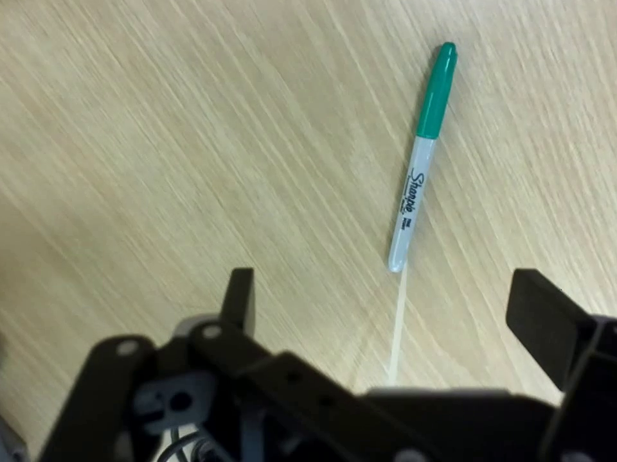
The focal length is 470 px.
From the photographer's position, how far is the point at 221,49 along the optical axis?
0.258 metres

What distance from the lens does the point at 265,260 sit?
0.302 m

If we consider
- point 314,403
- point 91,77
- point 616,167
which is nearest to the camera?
point 314,403

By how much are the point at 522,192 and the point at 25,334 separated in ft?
1.104

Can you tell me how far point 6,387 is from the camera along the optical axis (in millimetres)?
328

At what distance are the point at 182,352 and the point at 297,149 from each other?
0.184 meters

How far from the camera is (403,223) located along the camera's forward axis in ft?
0.949

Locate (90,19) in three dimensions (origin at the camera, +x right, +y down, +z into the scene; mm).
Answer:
(-117, -114, 250)

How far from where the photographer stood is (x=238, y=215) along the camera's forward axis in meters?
0.291

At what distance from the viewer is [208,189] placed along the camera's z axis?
284 millimetres

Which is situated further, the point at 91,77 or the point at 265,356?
the point at 91,77

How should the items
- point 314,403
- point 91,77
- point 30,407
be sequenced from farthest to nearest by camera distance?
1. point 30,407
2. point 91,77
3. point 314,403

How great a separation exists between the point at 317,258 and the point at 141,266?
0.114 metres

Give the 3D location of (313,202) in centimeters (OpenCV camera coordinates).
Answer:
(0.3, -1.8, 29.0)

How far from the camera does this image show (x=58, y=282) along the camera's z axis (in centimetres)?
30.1

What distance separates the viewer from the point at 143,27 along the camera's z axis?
0.252 meters

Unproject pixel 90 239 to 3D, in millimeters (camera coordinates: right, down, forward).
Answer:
(-137, 5, 292)

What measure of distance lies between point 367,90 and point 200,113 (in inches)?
3.78

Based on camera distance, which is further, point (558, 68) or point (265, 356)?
point (558, 68)

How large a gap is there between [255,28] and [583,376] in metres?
0.227

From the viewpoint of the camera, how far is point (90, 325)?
0.314 meters

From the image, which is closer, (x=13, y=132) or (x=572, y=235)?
(x=13, y=132)

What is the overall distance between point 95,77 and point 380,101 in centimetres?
16.0
